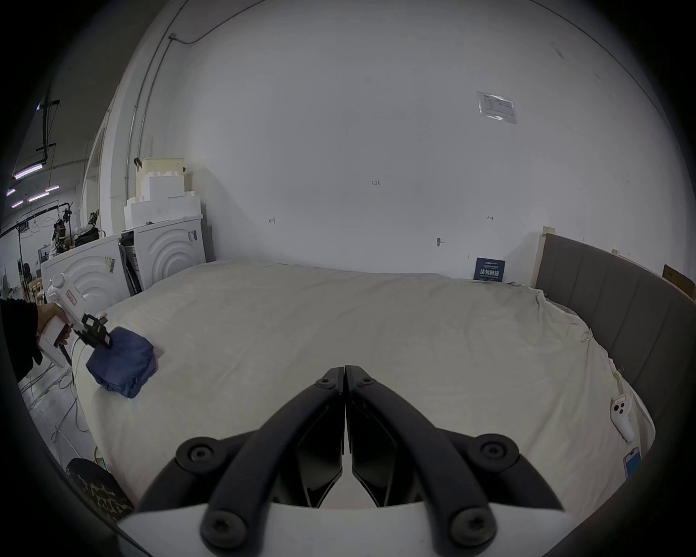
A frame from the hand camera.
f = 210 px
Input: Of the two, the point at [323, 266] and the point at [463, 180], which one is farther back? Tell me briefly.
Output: The point at [323, 266], I'd say.
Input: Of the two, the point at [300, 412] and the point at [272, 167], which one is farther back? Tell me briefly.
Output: The point at [272, 167], I'd say.
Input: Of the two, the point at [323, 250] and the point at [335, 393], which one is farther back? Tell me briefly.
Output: The point at [323, 250], I'd say.
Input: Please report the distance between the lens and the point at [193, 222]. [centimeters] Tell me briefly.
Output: Estimated at 115 cm.
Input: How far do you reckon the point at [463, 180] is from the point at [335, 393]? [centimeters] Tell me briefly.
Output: Straight line: 110 cm.
